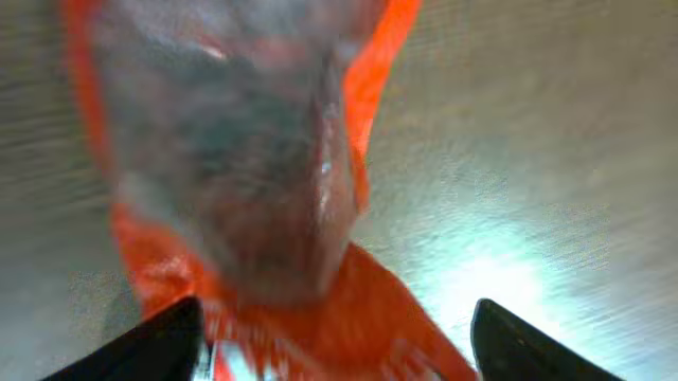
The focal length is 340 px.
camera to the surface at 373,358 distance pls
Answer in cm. About 12.3 cm from the camera.
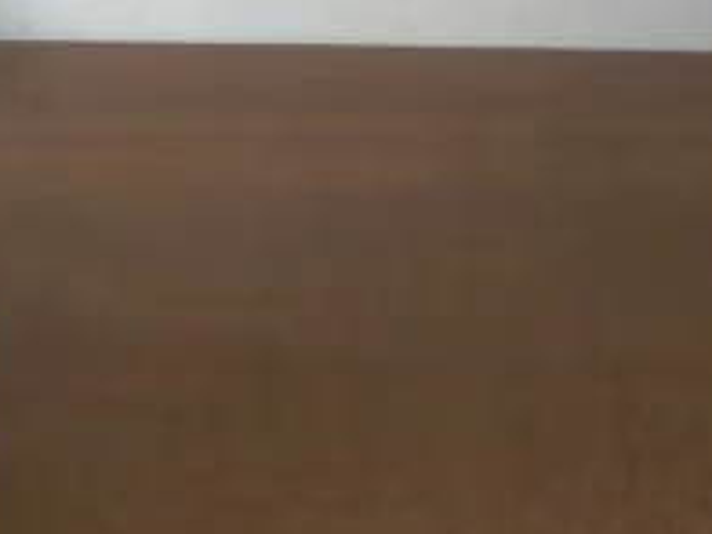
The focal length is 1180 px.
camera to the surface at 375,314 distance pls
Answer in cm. About 42.5 cm from the camera.
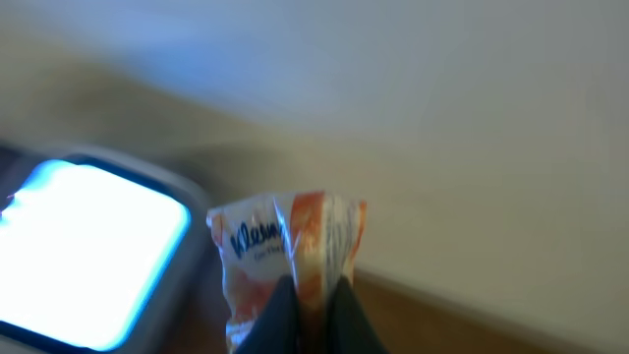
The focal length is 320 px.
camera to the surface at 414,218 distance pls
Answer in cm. About 21.7 cm from the camera.
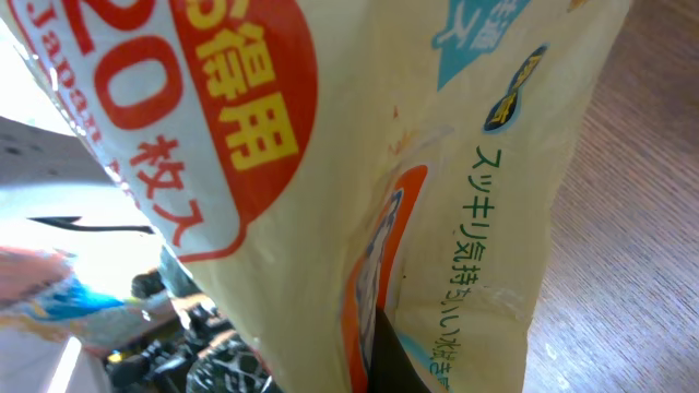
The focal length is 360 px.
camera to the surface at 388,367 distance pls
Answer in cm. About 6.3 cm from the camera.
